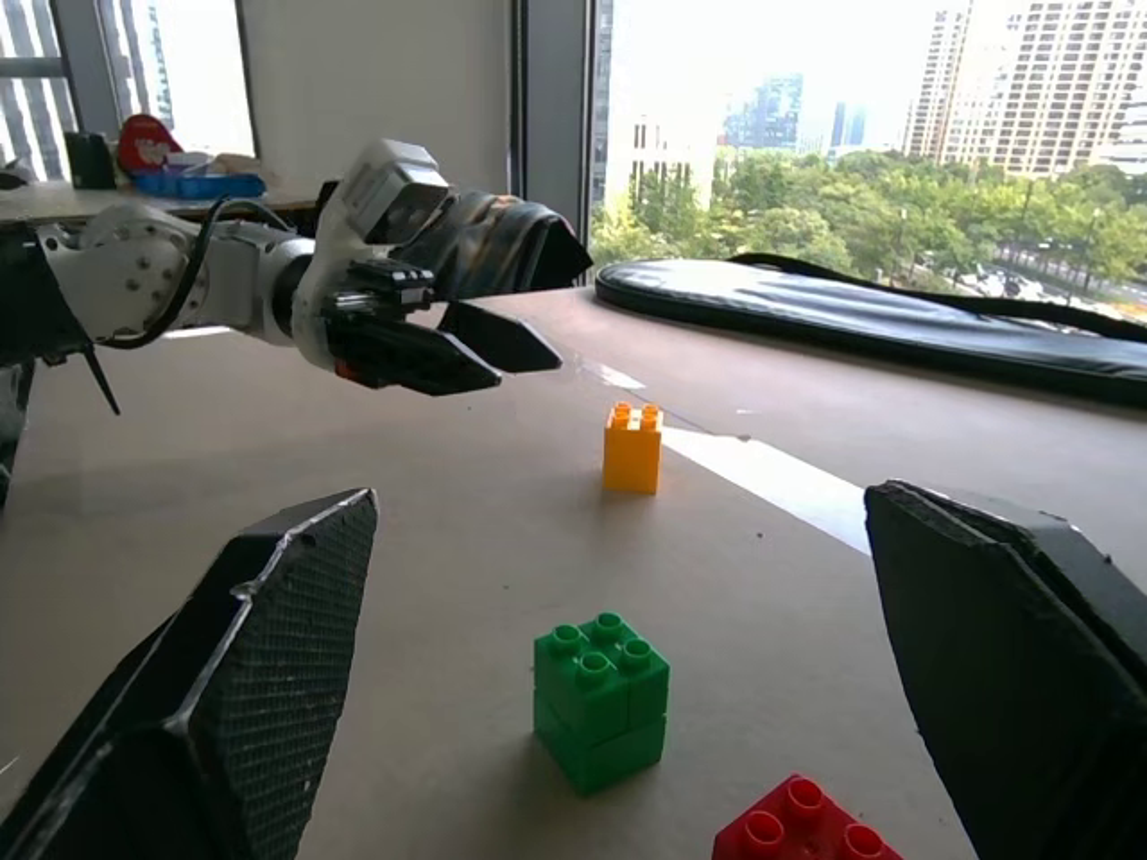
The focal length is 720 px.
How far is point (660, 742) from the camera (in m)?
0.226
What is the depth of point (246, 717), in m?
0.064
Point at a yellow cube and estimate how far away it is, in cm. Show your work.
Pixel: (633, 447)
Opposite edges: (629, 493), (634, 409)
Apparent size = √((634 − 629)² + (493 − 409)²) = 84 px
Physical size ≈ 4.7 cm
Distance = focal length × physical size / apparent size = 720 × 4.7 / 84 = 40.3 cm
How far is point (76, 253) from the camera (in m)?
0.345
